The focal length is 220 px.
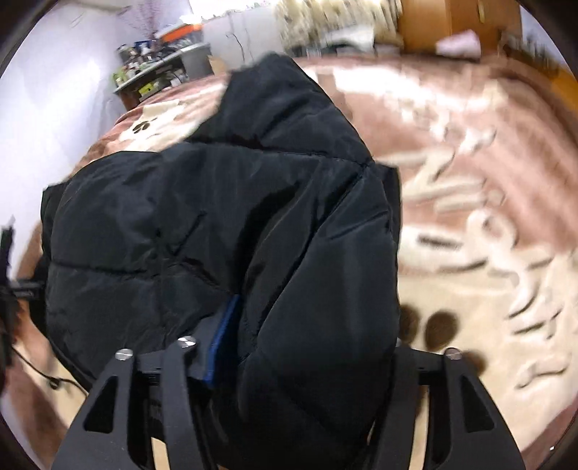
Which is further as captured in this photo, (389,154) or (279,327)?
(389,154)

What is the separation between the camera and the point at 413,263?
168 mm

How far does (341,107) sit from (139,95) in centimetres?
181.4

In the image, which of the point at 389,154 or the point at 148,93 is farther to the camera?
the point at 148,93

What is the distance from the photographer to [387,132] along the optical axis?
0.308 metres

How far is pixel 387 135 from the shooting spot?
12.02 inches

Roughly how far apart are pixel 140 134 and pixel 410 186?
76.3 cm

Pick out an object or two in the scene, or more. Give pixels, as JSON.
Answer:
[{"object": "jacket", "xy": [252, 235]}, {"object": "patterned curtain", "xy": [335, 14]}, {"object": "blanket", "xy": [469, 216]}, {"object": "thin cable", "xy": [52, 381]}, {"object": "wooden wardrobe", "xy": [459, 18]}, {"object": "cluttered shelf", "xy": [162, 68]}]

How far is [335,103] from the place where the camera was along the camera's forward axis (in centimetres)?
39.0

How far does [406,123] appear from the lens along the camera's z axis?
1.050 ft

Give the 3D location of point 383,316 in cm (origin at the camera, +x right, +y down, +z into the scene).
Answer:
(3.7, 2.8, 7.6)

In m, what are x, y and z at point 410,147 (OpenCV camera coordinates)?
(0.192, -0.150, 0.286)

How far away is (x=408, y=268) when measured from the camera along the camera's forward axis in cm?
16.7

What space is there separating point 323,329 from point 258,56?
6.432ft

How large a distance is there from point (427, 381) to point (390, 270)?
0.163ft

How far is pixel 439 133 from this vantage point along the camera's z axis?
297 millimetres

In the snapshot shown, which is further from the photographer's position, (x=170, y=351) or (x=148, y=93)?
(x=148, y=93)

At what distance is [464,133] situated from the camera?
28.7cm
